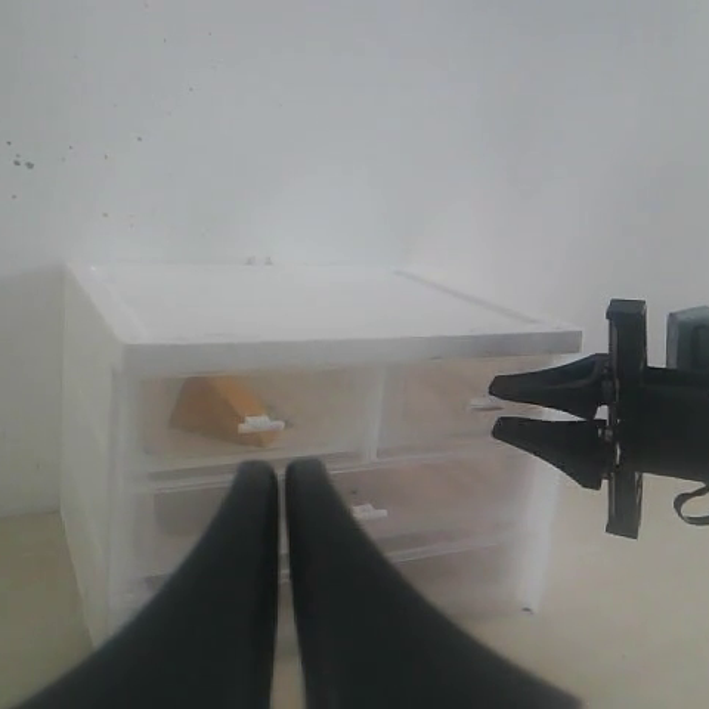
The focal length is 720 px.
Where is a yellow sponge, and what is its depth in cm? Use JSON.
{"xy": [216, 406], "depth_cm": 44.1}
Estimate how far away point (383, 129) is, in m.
0.653
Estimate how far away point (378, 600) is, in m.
0.075
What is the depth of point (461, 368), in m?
0.498
